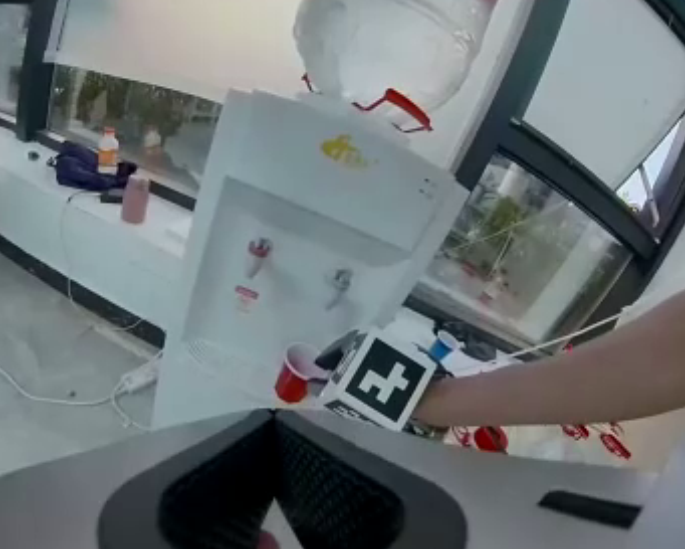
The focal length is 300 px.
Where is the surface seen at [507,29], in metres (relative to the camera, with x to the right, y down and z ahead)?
(0.535, -0.724, 0.737)

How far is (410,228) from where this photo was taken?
0.348 m

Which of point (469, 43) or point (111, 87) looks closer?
point (469, 43)

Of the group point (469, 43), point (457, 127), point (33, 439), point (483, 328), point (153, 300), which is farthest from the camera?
point (483, 328)

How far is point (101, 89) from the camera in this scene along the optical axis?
82.8 cm

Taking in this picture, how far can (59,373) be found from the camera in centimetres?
61.7

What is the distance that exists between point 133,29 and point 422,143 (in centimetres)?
109.9

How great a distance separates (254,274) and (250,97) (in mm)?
210

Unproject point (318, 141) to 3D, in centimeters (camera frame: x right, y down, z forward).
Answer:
(-2.2, -13.8, 29.8)

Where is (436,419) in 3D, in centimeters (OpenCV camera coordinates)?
(8.3, 12.3, 24.9)

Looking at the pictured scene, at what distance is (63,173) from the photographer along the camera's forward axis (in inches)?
27.32

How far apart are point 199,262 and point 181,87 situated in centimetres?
86.8

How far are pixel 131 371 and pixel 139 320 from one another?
16.8cm

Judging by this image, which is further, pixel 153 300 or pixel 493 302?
pixel 493 302

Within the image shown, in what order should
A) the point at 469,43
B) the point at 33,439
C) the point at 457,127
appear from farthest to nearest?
the point at 457,127, the point at 33,439, the point at 469,43

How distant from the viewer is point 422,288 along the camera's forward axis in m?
1.177

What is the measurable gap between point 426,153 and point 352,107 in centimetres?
62.5

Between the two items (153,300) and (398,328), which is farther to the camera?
(398,328)

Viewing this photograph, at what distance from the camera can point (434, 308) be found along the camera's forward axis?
43.74 inches

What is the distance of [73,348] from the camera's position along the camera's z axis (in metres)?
0.698

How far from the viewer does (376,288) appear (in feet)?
1.364

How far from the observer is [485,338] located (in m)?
1.174

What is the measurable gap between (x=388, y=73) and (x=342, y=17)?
0.271 ft
